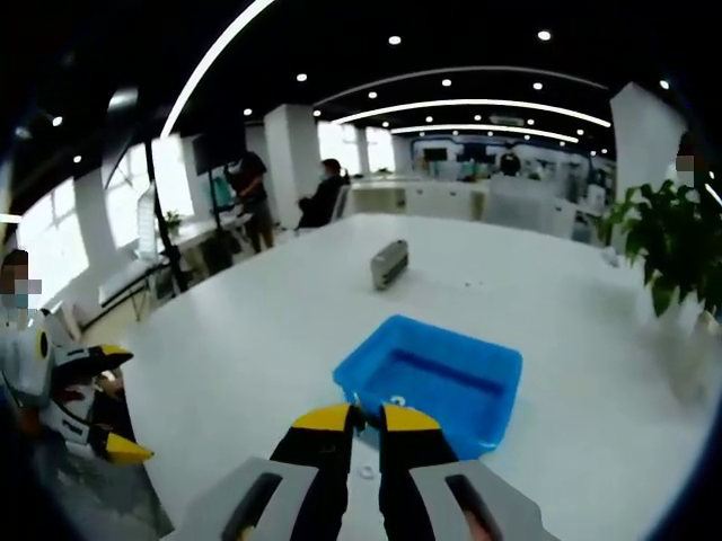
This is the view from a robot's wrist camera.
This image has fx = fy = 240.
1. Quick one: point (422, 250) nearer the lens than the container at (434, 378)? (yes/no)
No
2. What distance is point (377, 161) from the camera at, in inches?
209.9 in
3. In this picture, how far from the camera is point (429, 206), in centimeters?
244.5 cm
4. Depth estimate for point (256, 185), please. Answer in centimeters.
207.9 cm
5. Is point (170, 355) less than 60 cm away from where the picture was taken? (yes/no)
Yes
